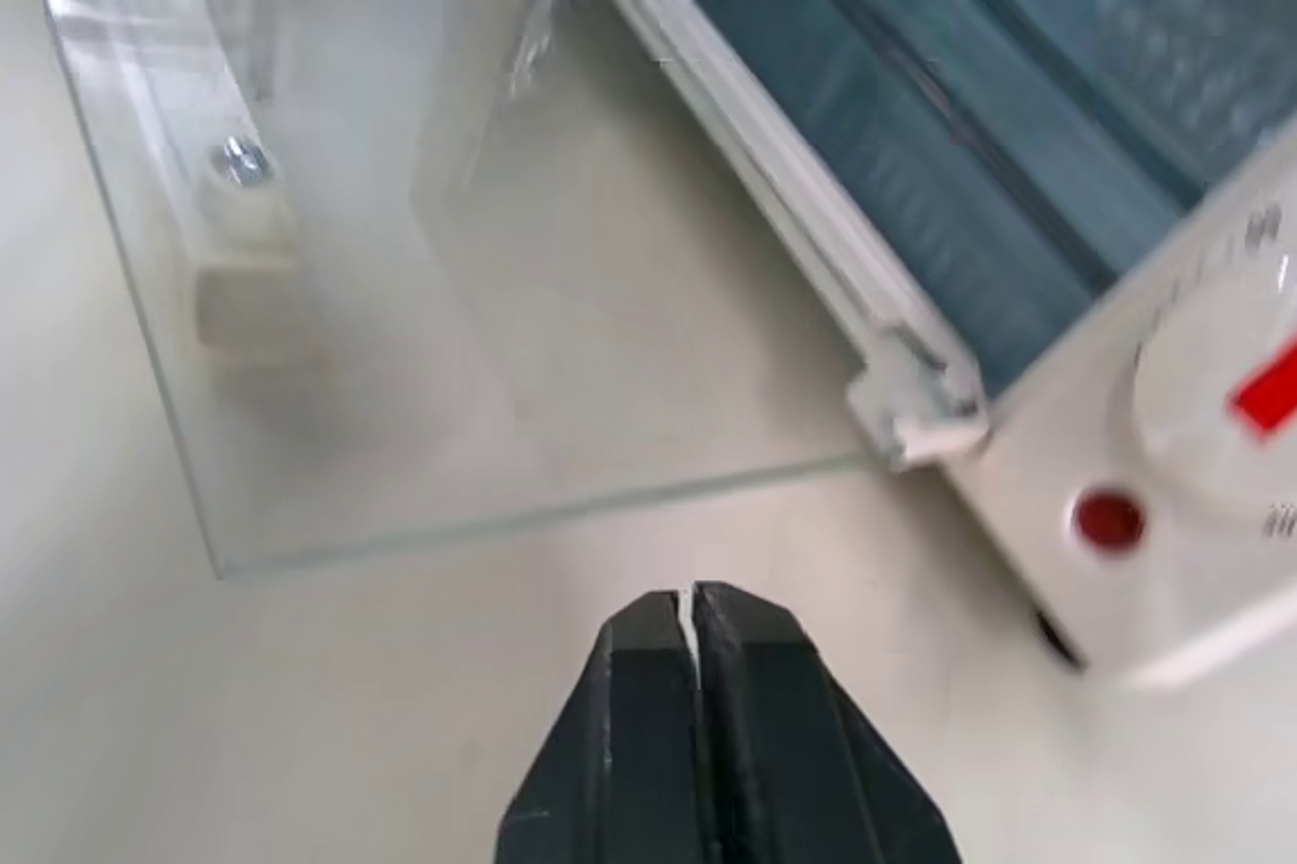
What distance is the red button near (1109, 520) from the camera at in inches? Tell me briefly. Estimated at 6.9 inches.
Confirm or deny: the red button near (1109, 520) is wider than 1 inch. Answer yes or no. No
